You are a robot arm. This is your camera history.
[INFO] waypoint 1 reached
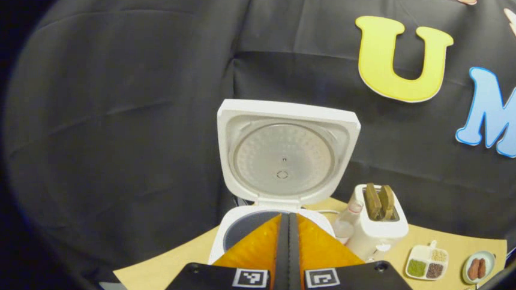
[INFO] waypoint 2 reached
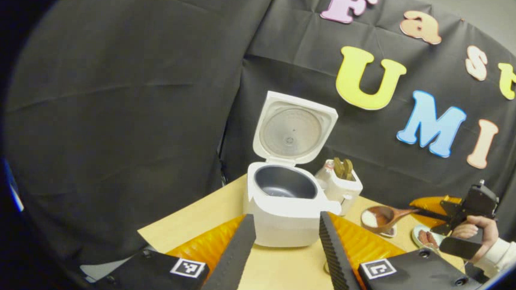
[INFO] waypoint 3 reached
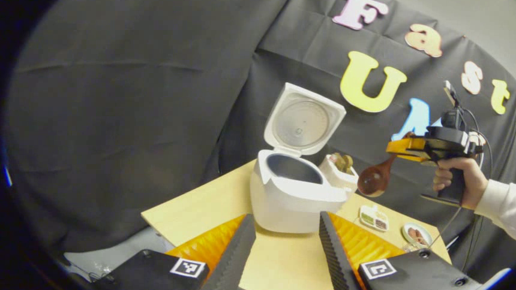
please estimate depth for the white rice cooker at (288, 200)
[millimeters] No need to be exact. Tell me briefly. About 439 mm from the camera.
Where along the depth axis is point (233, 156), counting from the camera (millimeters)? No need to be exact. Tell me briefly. Roughly 1250 mm.
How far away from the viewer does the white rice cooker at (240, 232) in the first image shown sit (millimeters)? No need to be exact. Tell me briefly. 374 mm from the camera.
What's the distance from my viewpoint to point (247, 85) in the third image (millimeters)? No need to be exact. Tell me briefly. About 1093 mm from the camera.
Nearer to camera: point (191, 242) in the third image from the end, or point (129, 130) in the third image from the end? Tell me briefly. That's point (191, 242) in the third image from the end.
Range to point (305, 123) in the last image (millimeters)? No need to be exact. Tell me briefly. About 670 mm.
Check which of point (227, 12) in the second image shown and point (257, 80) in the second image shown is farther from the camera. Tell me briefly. Farther: point (257, 80) in the second image shown
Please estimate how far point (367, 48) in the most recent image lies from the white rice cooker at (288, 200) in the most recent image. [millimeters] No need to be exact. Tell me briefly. About 1006 mm, straight-line.
